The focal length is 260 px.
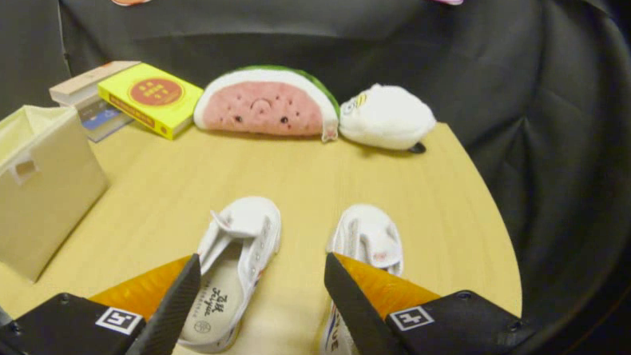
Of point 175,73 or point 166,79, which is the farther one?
point 175,73

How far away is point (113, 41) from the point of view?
0.563 metres

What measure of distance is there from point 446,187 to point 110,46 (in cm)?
110.6

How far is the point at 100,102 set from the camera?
17.38 inches

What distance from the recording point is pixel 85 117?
0.412m

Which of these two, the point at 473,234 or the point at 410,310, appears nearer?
the point at 410,310

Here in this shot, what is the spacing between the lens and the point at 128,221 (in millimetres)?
283

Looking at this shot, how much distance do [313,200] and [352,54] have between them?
51.1cm

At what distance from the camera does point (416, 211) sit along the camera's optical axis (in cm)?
37.6

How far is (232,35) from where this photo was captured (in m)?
0.596

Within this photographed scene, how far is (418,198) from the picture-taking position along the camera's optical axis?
40.1 cm

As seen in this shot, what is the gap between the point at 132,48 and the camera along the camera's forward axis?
592 mm

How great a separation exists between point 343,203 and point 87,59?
1074mm

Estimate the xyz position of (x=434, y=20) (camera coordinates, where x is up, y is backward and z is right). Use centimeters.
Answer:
(48.5, -54.6, 37.5)

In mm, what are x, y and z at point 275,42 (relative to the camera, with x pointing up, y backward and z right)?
(425, -616, -97)

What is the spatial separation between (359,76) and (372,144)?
322 mm

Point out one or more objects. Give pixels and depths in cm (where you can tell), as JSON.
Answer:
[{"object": "table", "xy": [164, 197], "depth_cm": 33.5}, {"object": "box", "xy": [26, 187]}]

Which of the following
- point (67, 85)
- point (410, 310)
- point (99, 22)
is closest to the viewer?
point (410, 310)
